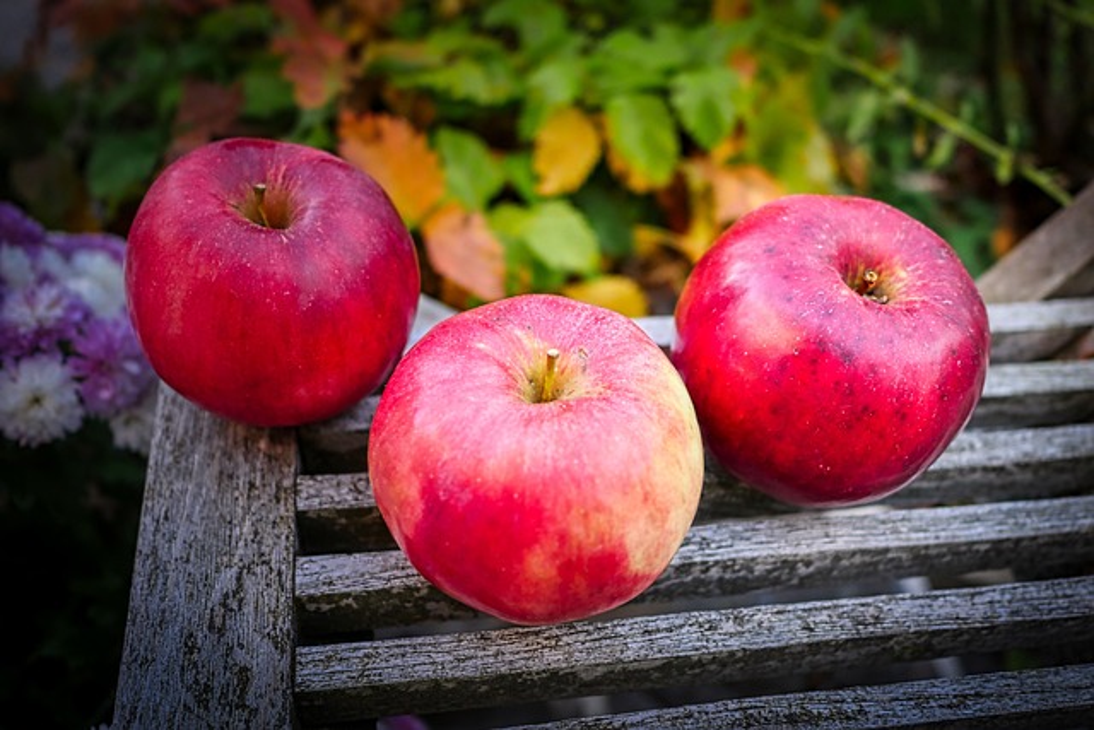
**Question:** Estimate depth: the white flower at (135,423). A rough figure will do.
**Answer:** 432 millimetres.

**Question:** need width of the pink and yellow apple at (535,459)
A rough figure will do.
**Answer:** 88 millimetres.

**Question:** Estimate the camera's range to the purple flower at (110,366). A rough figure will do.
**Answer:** 415 millimetres.

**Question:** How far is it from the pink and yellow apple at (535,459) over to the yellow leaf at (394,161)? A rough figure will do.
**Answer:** 236 millimetres.

